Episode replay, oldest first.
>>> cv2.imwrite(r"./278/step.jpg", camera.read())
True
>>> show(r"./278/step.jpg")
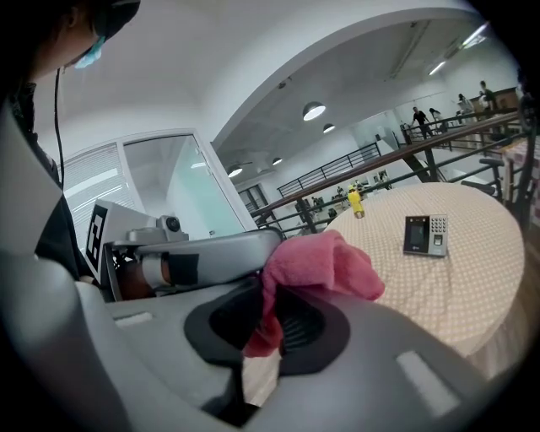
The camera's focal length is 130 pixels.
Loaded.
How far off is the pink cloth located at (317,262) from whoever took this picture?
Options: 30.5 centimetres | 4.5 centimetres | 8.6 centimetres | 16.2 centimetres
8.6 centimetres
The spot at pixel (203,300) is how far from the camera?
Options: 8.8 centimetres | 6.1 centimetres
6.1 centimetres
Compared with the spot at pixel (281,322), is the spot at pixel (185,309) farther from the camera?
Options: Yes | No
No
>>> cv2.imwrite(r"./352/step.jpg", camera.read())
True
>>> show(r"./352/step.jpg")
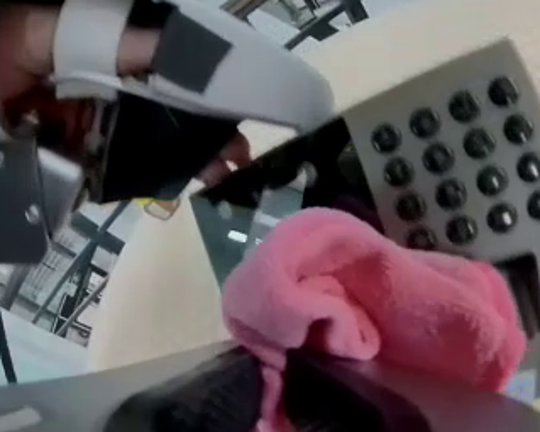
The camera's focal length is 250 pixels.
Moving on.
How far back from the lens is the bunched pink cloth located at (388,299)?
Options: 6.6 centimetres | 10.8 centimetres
6.6 centimetres
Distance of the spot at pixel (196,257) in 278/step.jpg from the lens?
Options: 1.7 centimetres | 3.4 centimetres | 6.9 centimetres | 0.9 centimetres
6.9 centimetres
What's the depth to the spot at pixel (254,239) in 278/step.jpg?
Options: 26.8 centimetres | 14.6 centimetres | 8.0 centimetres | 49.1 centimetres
8.0 centimetres
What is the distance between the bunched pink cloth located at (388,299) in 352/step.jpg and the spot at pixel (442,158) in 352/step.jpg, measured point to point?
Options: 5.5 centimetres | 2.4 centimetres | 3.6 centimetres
5.5 centimetres
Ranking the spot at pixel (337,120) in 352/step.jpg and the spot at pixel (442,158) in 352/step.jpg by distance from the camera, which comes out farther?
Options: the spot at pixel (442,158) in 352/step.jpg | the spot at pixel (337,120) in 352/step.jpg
the spot at pixel (337,120) in 352/step.jpg
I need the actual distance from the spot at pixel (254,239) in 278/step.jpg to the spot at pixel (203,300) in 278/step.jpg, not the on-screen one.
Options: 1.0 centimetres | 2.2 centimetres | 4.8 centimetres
4.8 centimetres
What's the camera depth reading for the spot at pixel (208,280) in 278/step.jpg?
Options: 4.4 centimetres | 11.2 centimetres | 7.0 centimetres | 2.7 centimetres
7.0 centimetres
